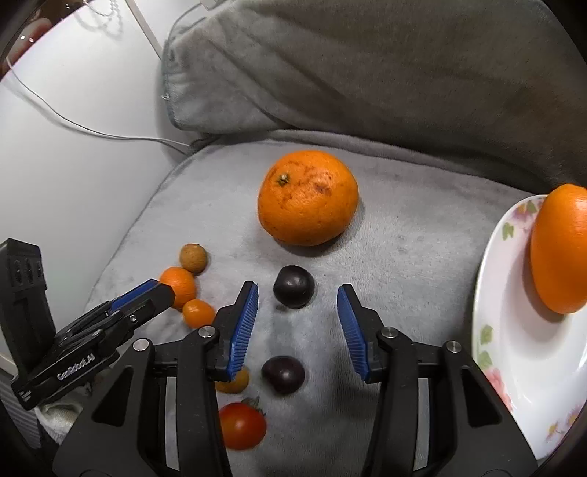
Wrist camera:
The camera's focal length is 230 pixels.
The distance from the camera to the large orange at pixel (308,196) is thirteen centimetres.
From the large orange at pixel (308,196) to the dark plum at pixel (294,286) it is six centimetres.
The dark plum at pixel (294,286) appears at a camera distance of fourteen centimetres.
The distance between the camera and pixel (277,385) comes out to eleven centimetres.
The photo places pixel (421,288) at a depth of twelve centimetres.
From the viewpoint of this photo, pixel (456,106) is twelve centimetres away.
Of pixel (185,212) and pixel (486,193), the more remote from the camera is pixel (185,212).
